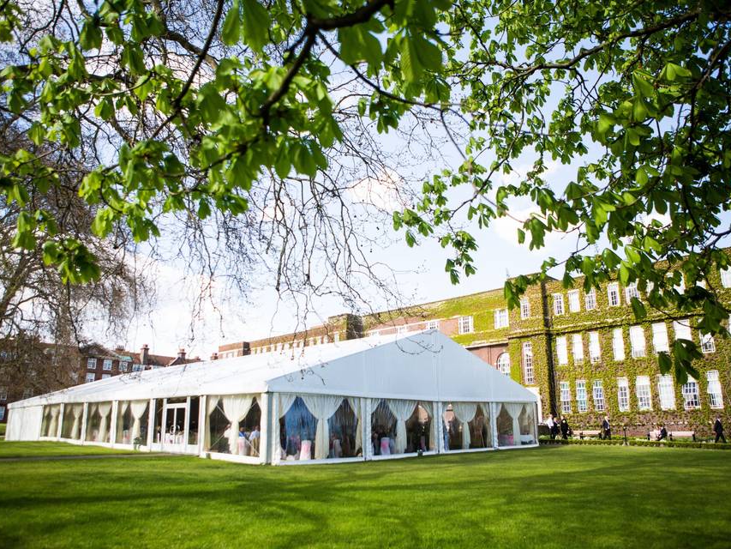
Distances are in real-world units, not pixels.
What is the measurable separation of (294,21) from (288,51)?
1.58 meters

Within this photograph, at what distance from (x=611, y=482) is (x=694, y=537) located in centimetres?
499

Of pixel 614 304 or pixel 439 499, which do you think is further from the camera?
pixel 614 304

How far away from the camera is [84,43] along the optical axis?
3.20 meters

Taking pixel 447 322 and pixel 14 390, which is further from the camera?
pixel 447 322

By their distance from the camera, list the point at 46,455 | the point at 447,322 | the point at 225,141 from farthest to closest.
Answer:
1. the point at 447,322
2. the point at 46,455
3. the point at 225,141

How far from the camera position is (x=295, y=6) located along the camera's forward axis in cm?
339

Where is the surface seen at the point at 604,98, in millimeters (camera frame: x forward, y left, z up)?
(6242, -2975, 2189)

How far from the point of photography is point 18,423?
30005 mm

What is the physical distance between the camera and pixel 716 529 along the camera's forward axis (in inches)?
252

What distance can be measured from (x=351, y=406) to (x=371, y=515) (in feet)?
30.6

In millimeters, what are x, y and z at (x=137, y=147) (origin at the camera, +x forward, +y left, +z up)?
(2815, 1251, 694)

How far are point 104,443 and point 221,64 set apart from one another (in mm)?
23197

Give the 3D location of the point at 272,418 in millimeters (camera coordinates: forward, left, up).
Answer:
(14599, 2646, -4117)

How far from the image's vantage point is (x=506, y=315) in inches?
1500

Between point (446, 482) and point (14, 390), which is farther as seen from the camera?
point (14, 390)

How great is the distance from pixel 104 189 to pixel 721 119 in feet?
21.7

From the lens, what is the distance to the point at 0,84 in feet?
11.7

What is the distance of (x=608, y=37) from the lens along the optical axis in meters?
5.96

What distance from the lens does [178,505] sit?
7.84 metres

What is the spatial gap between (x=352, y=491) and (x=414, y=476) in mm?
2697

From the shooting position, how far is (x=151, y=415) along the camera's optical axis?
19.1 meters

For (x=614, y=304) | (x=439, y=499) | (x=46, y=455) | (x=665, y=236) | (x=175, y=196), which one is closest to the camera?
(x=175, y=196)
